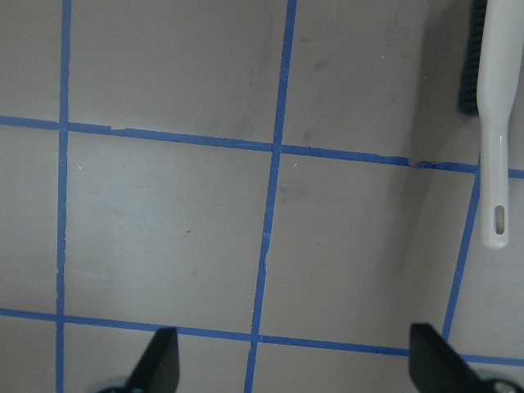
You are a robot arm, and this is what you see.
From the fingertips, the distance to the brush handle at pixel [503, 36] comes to 36.1 cm.
